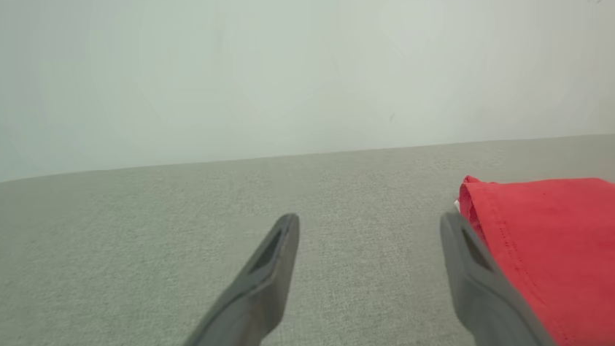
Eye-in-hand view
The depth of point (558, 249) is 22.2 centimeters.
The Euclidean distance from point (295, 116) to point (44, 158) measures 39.8 centimeters.
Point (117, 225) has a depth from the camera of 33.5 centimeters.
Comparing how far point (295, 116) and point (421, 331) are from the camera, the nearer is point (421, 331).
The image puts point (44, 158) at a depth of 61.7 centimeters.
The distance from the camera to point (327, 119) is 62.9 centimeters.
